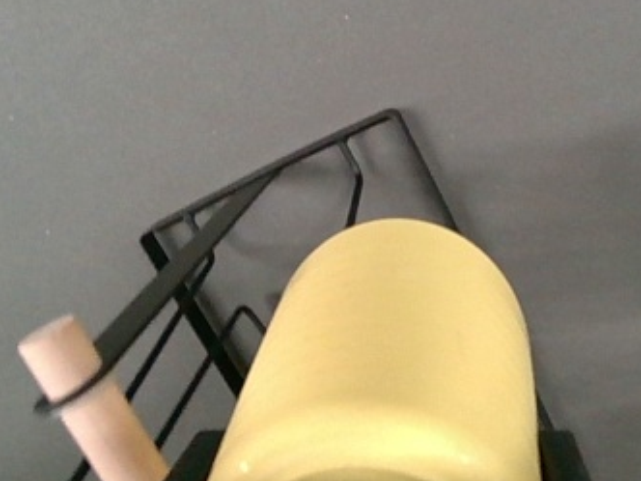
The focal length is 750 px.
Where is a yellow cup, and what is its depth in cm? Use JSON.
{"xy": [377, 402], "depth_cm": 11.8}
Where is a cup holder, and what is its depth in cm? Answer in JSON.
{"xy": [277, 188], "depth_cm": 33.5}
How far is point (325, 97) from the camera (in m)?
0.321
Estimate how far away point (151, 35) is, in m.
0.317
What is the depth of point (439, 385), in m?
0.124
